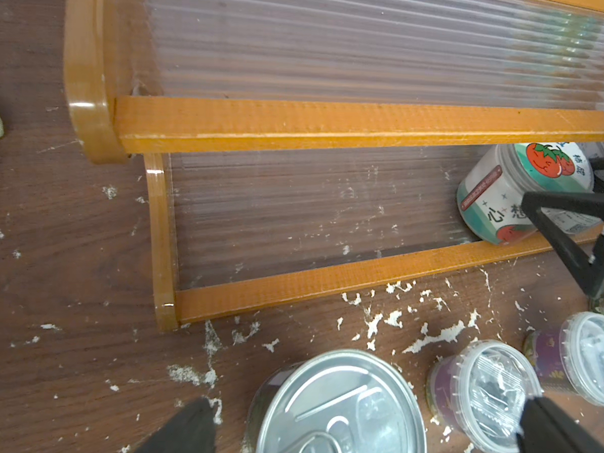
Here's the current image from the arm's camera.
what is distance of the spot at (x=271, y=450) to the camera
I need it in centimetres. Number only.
14.1
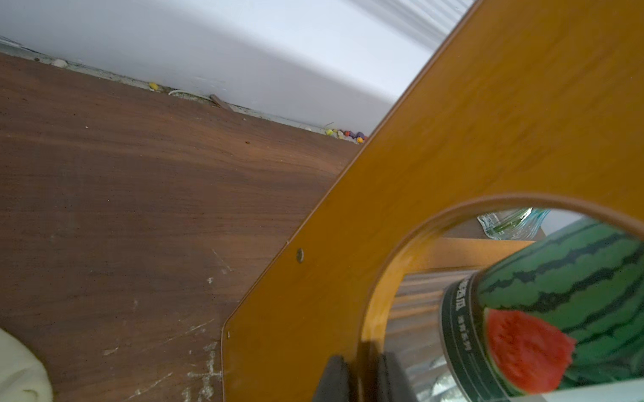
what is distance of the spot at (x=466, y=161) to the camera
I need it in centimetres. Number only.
6.9
